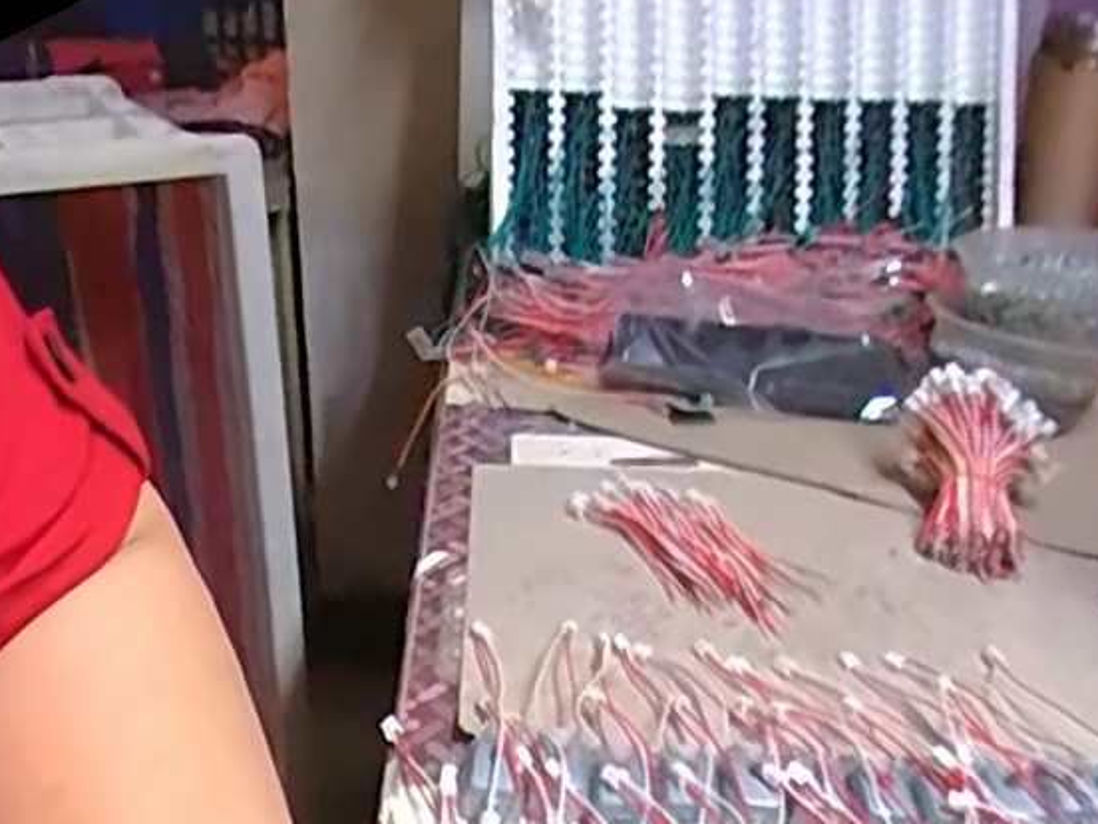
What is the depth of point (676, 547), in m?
0.498
